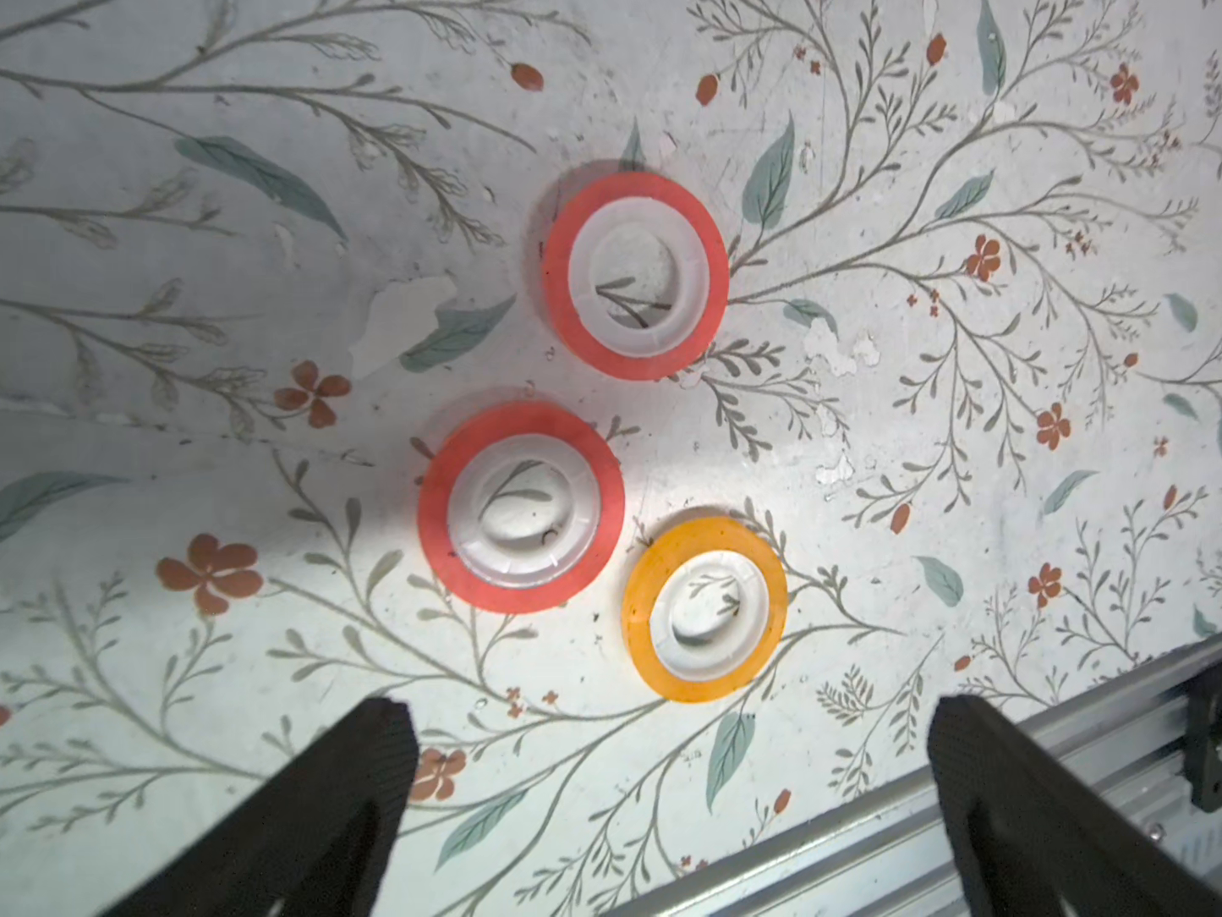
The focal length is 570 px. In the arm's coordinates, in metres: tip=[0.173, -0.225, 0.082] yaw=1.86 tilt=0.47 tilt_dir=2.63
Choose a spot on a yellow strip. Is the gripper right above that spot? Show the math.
Yellow strip: at (695, 538)
Where the gripper would land: (603, 562)
Offset right in the picture ≈ 0.029 m
Offset up in the picture ≈ 0.001 m
Picture right, in the arm's axes = (cos(yaw), sin(yaw)) = (cos(1.86), sin(1.86)) = (-0.285, 0.958)
Picture up, in the arm's axes = (-sin(yaw), cos(yaw)) = (-0.958, -0.285)
Move = offset right × picture right + offset up × picture up = 0.029 × (-0.285, 0.958) + 0.001 × (-0.958, -0.285) = (-0.009, 0.027) m
Goal = tip + move = (0.173, -0.225) + (-0.009, 0.027) = (0.164, -0.198) m
Length of the move = √((-0.009)² + 0.027²) = 0.028 m
Lined up (within 0.02 m)? 0.028 ≥ 0.02, so no
